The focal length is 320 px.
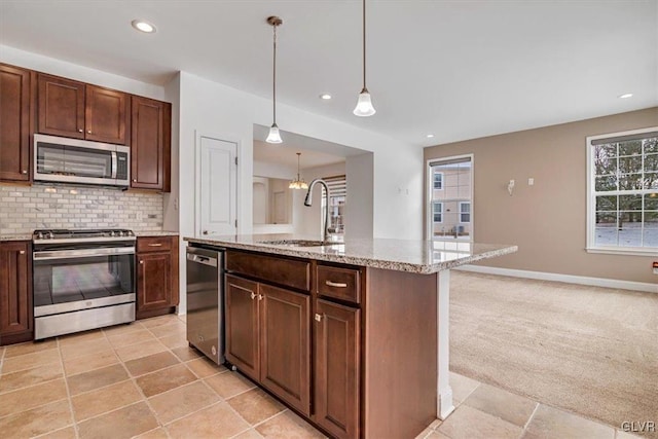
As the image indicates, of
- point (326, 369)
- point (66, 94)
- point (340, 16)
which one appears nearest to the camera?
point (326, 369)

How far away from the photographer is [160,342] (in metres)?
2.68

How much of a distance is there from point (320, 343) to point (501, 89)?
397 centimetres

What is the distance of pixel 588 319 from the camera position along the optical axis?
3.28 metres

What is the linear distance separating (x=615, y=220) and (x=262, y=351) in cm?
566

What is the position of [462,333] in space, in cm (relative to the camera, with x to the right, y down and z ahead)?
(121, 104, 289)

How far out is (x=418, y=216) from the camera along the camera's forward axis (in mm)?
6984

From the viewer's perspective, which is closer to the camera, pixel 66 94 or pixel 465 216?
pixel 66 94

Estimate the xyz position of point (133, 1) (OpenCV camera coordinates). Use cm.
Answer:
(-144, -160, 233)

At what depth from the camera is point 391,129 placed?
18.6 ft

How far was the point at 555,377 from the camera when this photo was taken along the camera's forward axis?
209 centimetres

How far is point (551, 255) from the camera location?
533 cm

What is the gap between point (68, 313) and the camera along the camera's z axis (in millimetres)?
2795

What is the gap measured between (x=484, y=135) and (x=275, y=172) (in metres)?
5.34

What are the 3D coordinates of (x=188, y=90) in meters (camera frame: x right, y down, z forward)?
(-1.55, -1.42, 3.50)

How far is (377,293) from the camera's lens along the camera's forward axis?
1298 millimetres

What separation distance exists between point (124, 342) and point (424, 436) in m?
2.48

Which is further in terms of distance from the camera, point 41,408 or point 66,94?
point 66,94

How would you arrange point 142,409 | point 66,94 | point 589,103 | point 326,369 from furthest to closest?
point 589,103 > point 66,94 > point 142,409 > point 326,369

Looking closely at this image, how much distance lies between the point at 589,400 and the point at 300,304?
179cm

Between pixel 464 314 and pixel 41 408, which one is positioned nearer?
pixel 41 408

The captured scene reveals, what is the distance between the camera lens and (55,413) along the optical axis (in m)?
1.69

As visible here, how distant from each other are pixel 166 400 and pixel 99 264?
1747 mm
